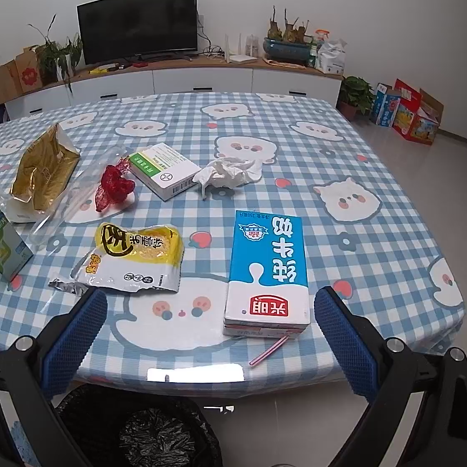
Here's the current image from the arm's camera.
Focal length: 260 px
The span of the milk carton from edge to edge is 63 mm.
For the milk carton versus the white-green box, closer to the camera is the milk carton.
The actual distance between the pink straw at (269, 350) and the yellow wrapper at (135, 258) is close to 152 mm.
